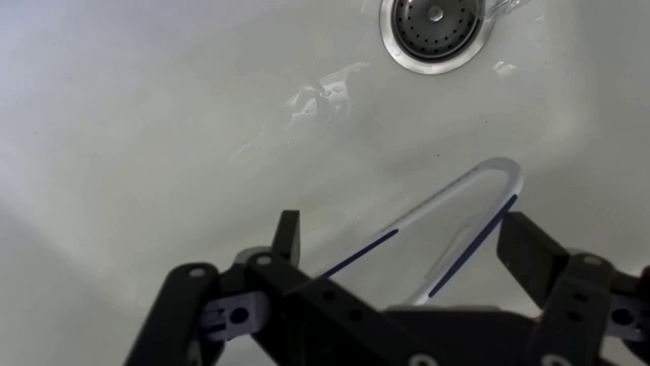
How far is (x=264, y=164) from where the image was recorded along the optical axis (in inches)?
17.67

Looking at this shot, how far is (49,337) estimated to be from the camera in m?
0.464

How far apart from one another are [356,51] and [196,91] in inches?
6.97

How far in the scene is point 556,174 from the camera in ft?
1.293

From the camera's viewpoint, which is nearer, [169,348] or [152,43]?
[169,348]

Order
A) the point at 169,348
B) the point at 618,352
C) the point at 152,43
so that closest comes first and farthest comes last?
the point at 169,348, the point at 618,352, the point at 152,43

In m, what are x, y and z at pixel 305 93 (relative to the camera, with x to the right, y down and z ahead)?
(-0.023, -0.099, 0.404)

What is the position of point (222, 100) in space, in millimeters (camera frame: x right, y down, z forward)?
(-115, -92, 408)

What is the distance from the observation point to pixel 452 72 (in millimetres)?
389

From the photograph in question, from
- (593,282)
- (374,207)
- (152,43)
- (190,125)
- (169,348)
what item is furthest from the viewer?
(374,207)

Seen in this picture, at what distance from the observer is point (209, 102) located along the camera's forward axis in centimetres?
41.0

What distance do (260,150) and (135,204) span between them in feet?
0.614

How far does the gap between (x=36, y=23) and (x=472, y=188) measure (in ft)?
1.610

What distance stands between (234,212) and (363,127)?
20.2cm

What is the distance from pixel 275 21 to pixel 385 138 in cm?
17.0

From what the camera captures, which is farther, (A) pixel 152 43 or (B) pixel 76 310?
(B) pixel 76 310

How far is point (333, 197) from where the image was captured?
470mm

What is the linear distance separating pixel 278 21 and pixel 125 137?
0.225 meters

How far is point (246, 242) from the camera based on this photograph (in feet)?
1.678

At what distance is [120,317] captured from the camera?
54.3cm

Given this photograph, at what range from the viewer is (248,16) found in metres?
0.363

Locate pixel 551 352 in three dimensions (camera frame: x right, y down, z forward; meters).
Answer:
(0.043, 0.032, 0.072)

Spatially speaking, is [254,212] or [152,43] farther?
[254,212]
